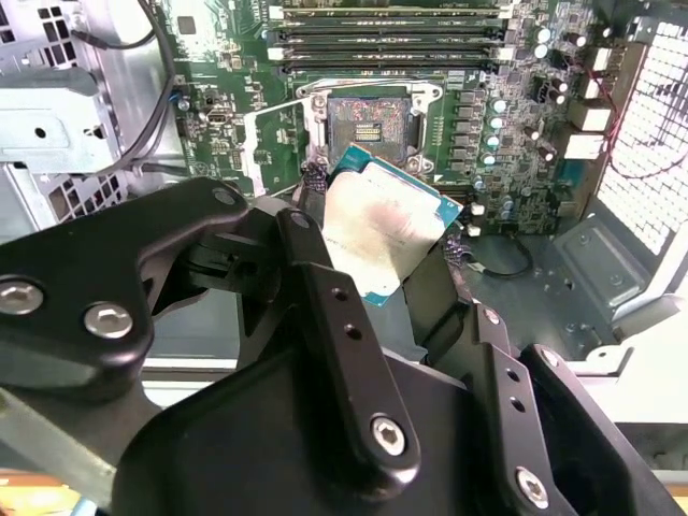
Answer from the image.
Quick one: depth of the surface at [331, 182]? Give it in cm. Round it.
14 cm.

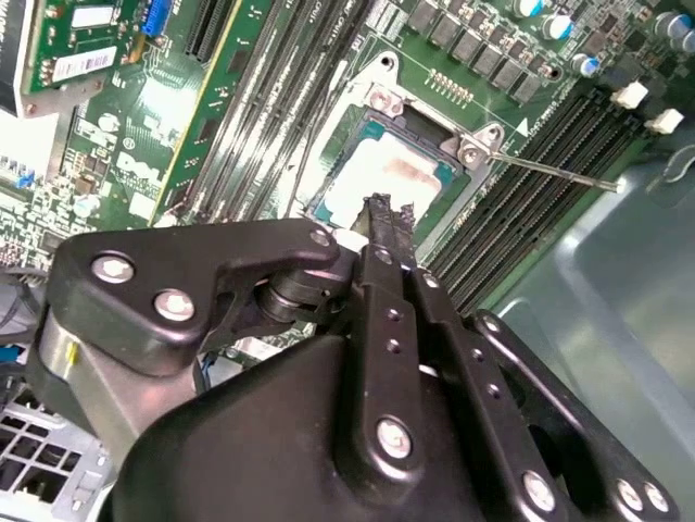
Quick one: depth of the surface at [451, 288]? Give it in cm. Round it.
23 cm.

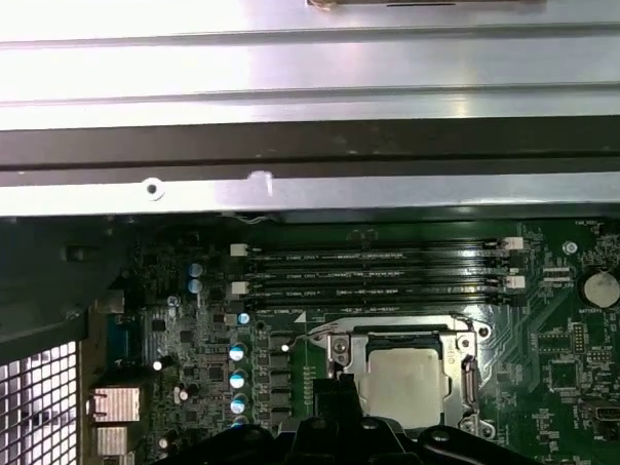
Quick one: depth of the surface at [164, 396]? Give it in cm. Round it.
23 cm.

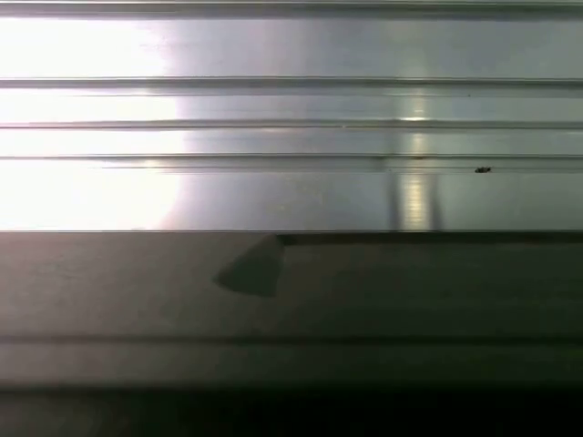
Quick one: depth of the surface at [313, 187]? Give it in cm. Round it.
21 cm.

